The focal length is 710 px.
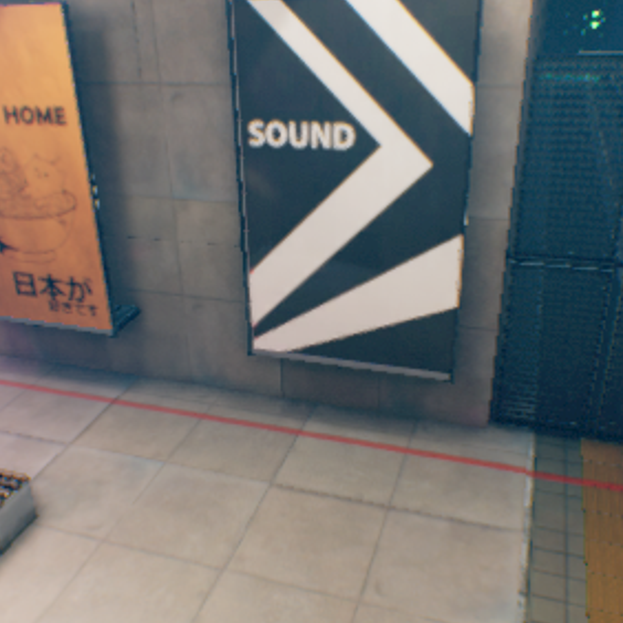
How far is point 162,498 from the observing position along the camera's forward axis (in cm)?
861

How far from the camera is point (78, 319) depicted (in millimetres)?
10149

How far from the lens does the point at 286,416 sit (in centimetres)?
1023

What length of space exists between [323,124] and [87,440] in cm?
539

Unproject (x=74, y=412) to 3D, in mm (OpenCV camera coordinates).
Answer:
(-3581, 1505, 10410)

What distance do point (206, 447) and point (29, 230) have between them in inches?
154

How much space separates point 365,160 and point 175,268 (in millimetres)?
3682

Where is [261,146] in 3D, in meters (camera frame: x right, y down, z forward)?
(-0.60, -1.91, 8.25)

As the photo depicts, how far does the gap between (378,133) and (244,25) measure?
1.89 metres

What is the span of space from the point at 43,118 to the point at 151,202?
1.81 metres

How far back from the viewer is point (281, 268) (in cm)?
883

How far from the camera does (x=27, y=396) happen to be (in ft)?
35.5

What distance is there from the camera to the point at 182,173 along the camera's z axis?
31.7ft

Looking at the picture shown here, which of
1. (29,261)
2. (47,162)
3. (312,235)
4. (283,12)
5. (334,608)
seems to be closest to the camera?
(334,608)

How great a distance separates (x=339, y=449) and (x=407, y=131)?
424 cm

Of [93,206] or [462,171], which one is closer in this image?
[462,171]

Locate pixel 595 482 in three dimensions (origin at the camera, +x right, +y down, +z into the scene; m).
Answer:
(3.47, 2.11, 8.84)

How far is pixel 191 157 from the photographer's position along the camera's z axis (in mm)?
9526

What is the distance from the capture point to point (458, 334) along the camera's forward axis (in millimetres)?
9432

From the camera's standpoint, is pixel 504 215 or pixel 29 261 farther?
pixel 29 261

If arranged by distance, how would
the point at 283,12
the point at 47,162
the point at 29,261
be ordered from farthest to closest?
the point at 29,261, the point at 47,162, the point at 283,12

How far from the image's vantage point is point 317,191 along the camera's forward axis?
828 centimetres

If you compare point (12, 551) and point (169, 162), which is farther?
point (169, 162)
